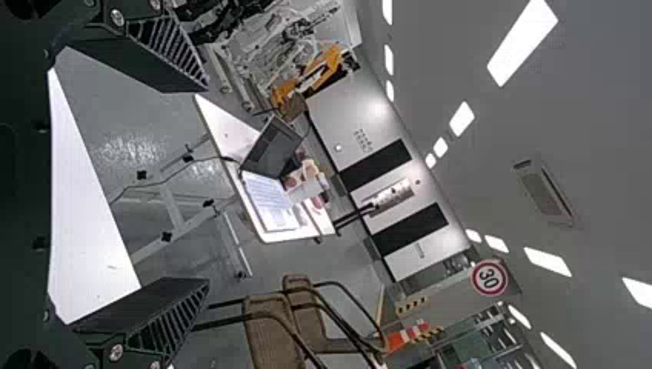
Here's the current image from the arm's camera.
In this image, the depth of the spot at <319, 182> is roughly 1.621 metres.
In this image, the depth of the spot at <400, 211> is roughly 9.239 metres.
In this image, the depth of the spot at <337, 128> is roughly 8.655 metres.
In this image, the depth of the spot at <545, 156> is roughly 3.472 metres.
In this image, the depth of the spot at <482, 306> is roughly 7.187 metres.
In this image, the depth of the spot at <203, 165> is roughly 2.765 metres.
